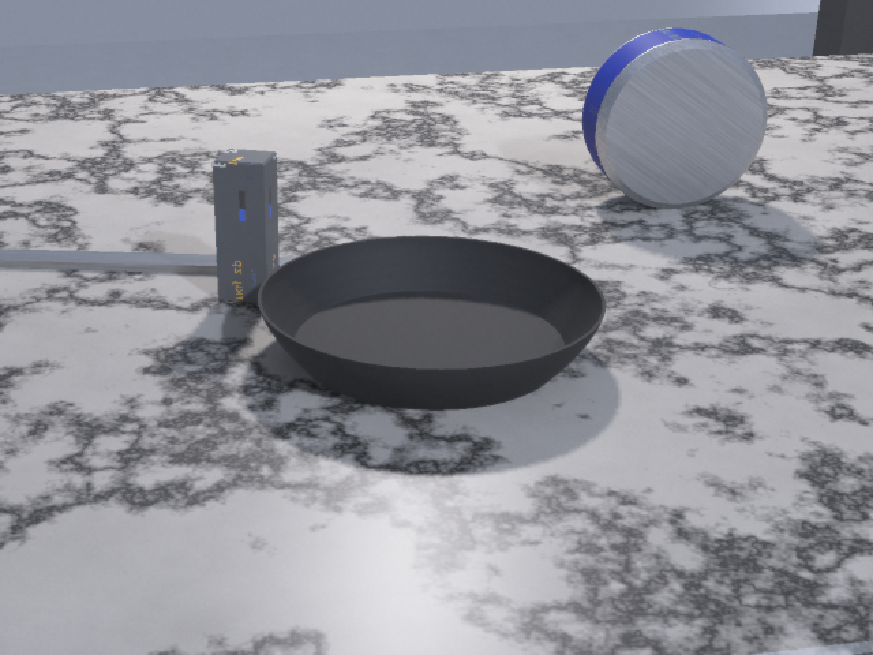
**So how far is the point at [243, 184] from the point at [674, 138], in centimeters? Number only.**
23

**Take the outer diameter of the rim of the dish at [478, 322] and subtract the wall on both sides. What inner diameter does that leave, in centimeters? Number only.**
13

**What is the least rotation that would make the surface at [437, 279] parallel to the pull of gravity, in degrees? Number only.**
38

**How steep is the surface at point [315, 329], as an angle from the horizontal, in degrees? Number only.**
0

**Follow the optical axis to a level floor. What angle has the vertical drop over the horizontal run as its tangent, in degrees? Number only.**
24

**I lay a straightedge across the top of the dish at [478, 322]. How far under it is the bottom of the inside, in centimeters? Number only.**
2

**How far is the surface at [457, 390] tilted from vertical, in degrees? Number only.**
34

